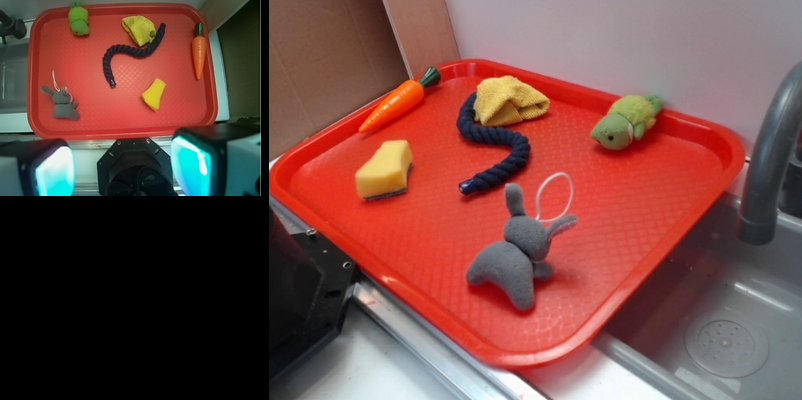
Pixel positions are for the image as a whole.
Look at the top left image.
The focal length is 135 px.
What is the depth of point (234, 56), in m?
0.292
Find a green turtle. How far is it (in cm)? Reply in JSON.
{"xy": [78, 19], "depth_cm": 28.5}
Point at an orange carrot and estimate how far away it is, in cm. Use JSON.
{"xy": [198, 51], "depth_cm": 29.5}
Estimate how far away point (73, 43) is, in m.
0.308
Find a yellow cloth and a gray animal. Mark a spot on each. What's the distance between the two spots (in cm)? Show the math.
Yellow cloth: pixel (139, 28), depth ≈ 27.1 cm
Gray animal: pixel (62, 103), depth ≈ 26.4 cm
Gap in the image plane ≈ 21.7 cm
Depth gap = 27.1 − 26.4 = 0.7 cm
Straight-line distance = √(gap in the image plane² + depth gap²) = √(21.7² + 0.7²) = 21.7 cm
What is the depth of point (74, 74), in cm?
30.3
